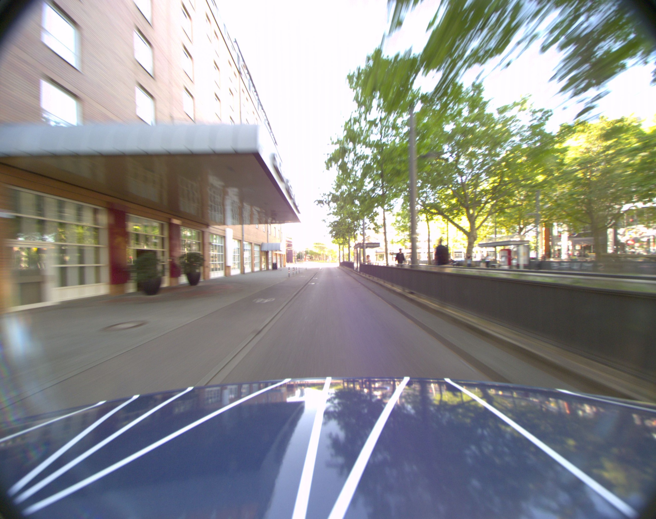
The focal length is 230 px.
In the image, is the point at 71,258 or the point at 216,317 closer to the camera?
the point at 216,317

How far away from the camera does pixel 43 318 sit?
6.82m

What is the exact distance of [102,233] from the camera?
31.8 ft

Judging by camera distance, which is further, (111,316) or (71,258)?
(71,258)

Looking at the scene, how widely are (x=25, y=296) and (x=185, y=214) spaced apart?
23.1 ft

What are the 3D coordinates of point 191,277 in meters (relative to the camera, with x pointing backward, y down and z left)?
(-13.73, 0.92, 8.20)

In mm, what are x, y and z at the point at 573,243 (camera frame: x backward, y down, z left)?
(-52465, -4136, -55712)

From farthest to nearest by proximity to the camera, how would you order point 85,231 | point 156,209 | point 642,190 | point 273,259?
point 273,259 → point 642,190 → point 156,209 → point 85,231

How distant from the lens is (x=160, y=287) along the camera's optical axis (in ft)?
33.5

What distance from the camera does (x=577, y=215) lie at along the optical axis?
28999 mm

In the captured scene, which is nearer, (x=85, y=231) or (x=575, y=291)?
(x=575, y=291)

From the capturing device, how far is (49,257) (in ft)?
25.8

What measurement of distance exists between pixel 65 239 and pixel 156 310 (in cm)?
485

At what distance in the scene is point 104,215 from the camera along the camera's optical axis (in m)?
9.73

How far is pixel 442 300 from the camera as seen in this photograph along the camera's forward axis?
207 inches

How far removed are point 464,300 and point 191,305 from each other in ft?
29.3

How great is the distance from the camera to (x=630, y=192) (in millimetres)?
22377

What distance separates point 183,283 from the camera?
15.2m

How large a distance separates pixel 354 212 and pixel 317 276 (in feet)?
24.4

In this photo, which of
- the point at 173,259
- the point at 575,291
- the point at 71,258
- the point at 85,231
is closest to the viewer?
the point at 575,291

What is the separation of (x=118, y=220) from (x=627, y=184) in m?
37.8

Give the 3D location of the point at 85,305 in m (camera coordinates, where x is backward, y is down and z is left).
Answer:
(-8.66, 1.63, 9.17)

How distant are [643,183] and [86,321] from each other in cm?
3754
